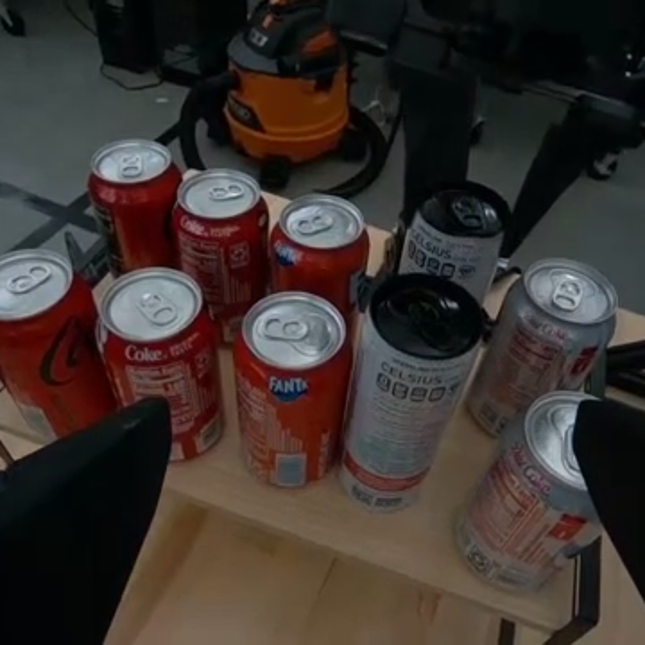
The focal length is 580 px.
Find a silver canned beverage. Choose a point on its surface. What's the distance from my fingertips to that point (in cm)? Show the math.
Where the fingertips would meet: pixel (380, 429), depth ≈ 11.0 cm
Silver canned beverage: pixel (556, 328), depth ≈ 33.2 cm
Ahead = object depth − fingertip depth = 33.2 − 11.0 = 22.2 cm
Right of the fingertips ≈ 12.1 cm
Down from the fingertips ≈ -1.9 cm
Straight-line distance = √(ahead² + right² + down²) = √(22.2² + 12.1² + (-1.9)²) = 25.4 cm
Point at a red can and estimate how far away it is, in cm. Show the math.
Pixel: (133, 181)
Opposite edges: (95, 212), (175, 198)
Span in pixels = √((175 − 95)² + (212 − 198)²) = 81 px
True span ≈ 5.6 cm
Distance from the camera = focal length × true span / span in pixels = 580 × 5.6 / 81 = 40.1 cm
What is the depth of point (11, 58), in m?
2.785
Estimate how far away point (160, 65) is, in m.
2.743
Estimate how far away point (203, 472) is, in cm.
37.8
